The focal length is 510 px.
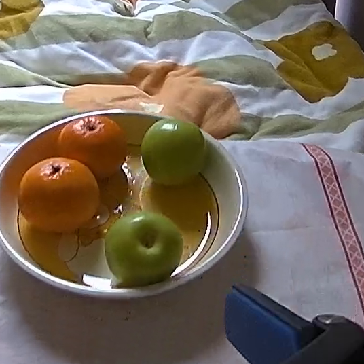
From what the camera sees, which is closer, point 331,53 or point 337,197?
point 337,197

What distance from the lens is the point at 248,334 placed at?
12.4 centimetres

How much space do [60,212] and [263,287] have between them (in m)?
0.161

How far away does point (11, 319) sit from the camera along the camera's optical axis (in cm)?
33.3

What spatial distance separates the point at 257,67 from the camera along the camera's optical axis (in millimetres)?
876

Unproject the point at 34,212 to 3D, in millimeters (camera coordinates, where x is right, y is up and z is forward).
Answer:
(-109, -23, 364)

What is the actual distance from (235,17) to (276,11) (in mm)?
93

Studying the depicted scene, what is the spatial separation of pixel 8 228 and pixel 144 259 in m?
0.115

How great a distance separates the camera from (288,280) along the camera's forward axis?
0.378m

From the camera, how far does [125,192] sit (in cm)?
42.1

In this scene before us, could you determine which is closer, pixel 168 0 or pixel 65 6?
pixel 65 6

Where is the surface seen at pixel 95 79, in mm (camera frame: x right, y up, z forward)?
(-149, 180, 870)

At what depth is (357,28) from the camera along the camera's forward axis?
1345 millimetres

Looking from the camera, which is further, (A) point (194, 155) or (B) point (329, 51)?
(B) point (329, 51)

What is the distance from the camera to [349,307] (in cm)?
36.2

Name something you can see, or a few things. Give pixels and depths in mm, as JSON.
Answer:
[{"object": "cream bowl", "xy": [233, 185], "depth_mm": 407}, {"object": "cloth", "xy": [289, 249], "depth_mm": 400}]

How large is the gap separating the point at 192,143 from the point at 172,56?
0.535 meters

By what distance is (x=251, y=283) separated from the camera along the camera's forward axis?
0.373 meters
